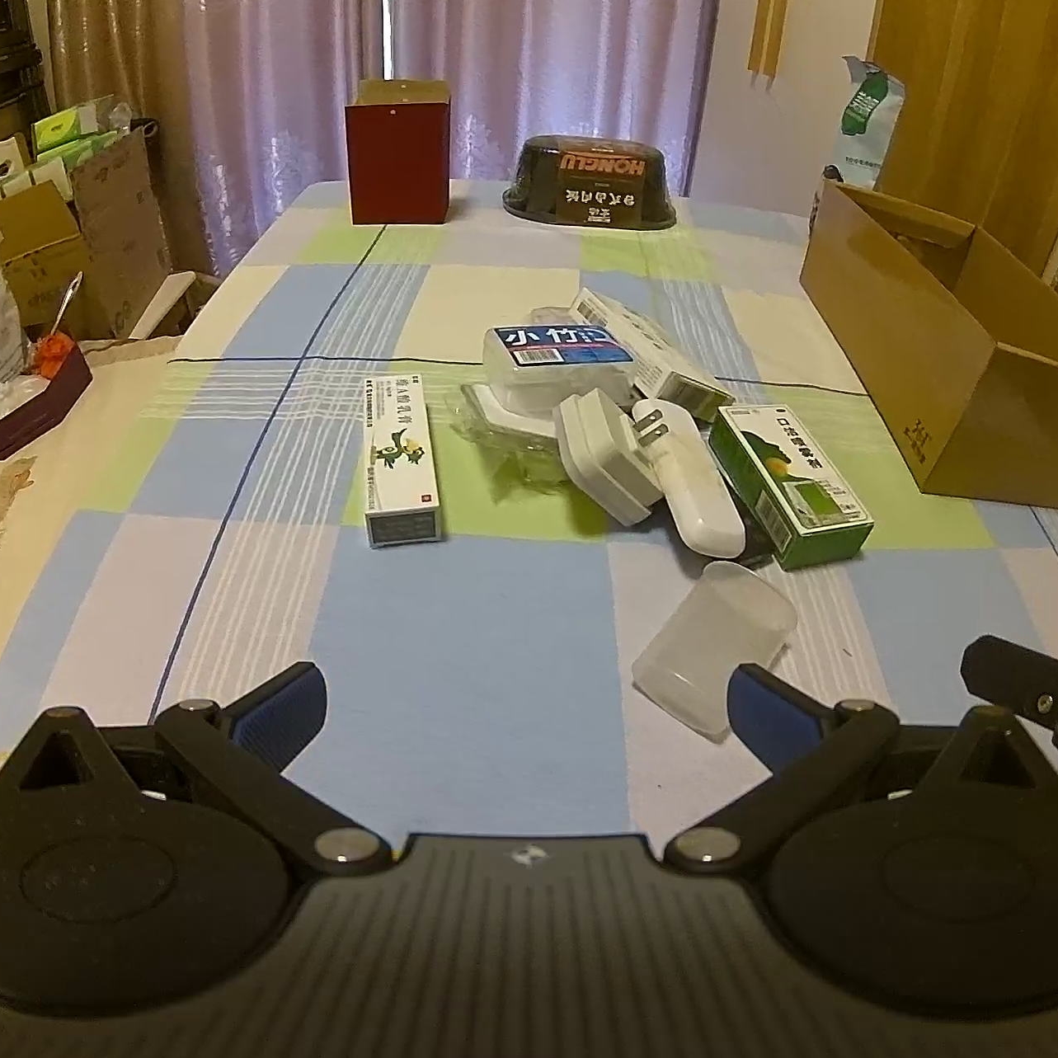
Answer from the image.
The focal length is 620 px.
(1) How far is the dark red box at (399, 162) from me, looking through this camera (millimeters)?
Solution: 567 millimeters
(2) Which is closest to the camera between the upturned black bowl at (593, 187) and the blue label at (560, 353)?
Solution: The blue label
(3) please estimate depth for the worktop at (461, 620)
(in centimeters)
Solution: 29.4 centimeters
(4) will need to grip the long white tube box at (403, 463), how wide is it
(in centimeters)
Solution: 3.7 centimeters
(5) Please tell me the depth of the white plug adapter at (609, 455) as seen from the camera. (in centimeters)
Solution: 30.3 centimeters
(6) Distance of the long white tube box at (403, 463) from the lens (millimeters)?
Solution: 327 millimeters
